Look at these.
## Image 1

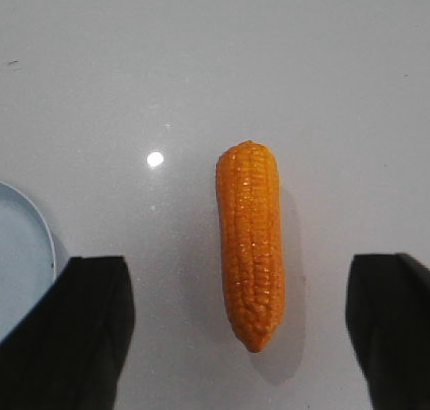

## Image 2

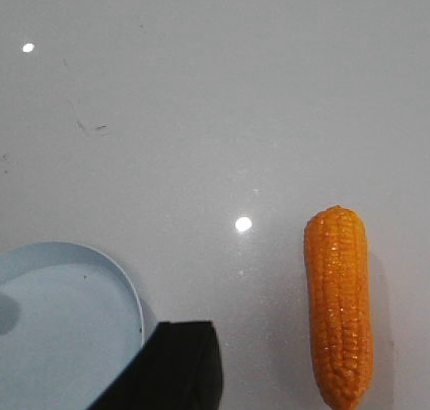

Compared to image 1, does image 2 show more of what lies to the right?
No.
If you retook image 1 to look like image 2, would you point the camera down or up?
Up.
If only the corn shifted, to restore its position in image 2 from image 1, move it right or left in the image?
Right.
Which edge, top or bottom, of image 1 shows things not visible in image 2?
Bottom.
